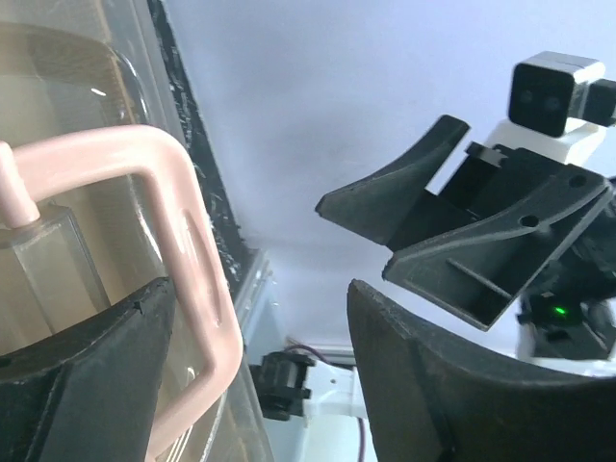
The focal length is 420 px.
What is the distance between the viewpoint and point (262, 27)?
0.606m

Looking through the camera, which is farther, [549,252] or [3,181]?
[549,252]

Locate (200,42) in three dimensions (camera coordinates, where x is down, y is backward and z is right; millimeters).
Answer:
(-290, -628, -166)

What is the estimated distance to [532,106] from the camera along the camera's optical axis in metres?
0.265

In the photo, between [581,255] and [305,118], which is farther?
[305,118]

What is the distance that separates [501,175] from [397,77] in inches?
15.45

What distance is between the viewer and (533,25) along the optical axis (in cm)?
56.5

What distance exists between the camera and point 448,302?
0.775ft

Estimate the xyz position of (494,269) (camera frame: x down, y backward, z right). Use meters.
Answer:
(0.021, -0.237, 0.100)

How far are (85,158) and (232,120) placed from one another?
610 millimetres

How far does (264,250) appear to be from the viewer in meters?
0.849

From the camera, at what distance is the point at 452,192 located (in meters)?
0.299

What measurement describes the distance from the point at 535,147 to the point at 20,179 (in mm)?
280

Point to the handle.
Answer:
[183, 213]

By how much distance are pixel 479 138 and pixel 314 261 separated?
1.221 feet

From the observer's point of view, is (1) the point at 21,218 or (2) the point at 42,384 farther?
(1) the point at 21,218

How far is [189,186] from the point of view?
0.449 feet

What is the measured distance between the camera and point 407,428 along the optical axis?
8.8 centimetres
